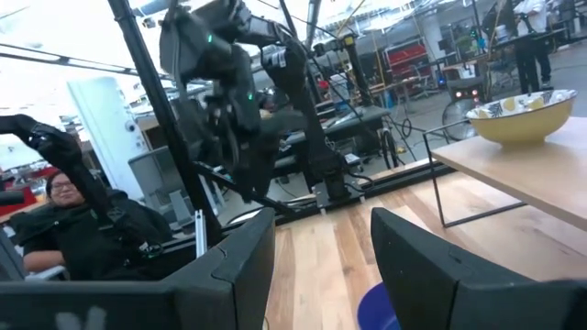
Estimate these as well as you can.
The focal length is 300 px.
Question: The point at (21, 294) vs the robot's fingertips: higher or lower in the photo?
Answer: lower

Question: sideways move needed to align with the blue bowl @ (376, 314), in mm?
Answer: right 91

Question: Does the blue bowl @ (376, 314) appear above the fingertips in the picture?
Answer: no

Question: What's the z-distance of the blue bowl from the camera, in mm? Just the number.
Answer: 367

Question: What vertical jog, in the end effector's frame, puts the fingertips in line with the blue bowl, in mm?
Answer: down 246

